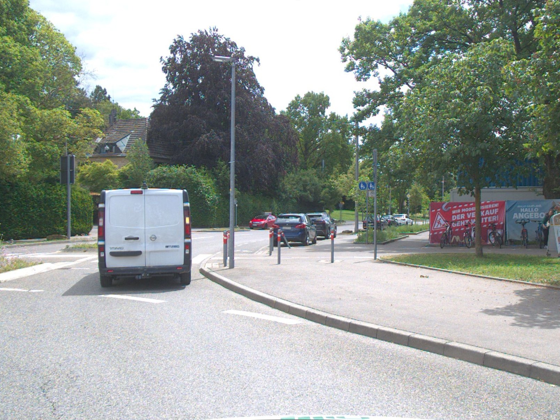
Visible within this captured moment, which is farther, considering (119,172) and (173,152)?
(173,152)

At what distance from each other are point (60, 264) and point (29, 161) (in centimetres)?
1602

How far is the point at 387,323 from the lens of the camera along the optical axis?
696 cm

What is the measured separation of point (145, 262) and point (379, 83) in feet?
71.4

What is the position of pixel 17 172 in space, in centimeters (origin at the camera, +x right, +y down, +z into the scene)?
(-1231, -170, 2689)

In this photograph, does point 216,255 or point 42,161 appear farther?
point 42,161

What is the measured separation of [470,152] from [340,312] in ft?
30.4

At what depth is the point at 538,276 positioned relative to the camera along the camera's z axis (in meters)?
11.1

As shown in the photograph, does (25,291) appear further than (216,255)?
No

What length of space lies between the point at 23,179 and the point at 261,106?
122ft

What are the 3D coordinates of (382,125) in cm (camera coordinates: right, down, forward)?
(605, -474, 3310)

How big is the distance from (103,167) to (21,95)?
76.2ft

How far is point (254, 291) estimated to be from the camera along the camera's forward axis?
10.1 metres

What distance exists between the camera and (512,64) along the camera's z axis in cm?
904

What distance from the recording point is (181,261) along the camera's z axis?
11.4 meters

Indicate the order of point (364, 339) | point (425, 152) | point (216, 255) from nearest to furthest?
point (364, 339), point (425, 152), point (216, 255)

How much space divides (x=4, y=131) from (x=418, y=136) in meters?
18.7

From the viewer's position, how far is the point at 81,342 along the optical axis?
6877 millimetres

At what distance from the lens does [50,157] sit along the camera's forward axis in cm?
3096

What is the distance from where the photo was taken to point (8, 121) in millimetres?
25924

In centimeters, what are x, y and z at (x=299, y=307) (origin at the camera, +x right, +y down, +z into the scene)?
(30, 139, 845)

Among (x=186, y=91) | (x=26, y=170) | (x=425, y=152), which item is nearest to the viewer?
(x=425, y=152)

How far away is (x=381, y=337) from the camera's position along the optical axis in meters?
6.71
